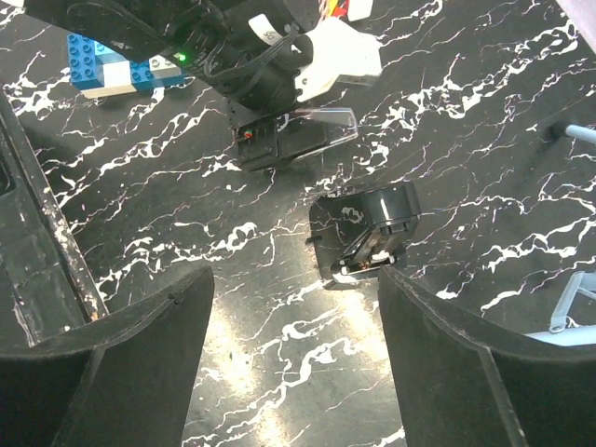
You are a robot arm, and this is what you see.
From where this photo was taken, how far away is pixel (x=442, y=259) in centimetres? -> The depth is 43.8 centimetres.
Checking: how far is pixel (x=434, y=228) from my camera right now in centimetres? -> Estimated at 44.3 centimetres.
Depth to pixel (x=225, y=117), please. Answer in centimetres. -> I'd estimate 46.5 centimetres.
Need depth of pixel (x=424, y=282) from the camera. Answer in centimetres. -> It's about 43.3 centimetres away.
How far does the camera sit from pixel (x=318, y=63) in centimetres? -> Maybe 31.1 centimetres.
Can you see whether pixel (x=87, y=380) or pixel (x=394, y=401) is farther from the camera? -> My answer is pixel (x=394, y=401).
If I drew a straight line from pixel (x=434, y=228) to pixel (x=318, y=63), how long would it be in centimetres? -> Estimated: 24.4 centimetres.
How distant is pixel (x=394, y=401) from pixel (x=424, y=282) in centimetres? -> Approximately 14.0 centimetres.
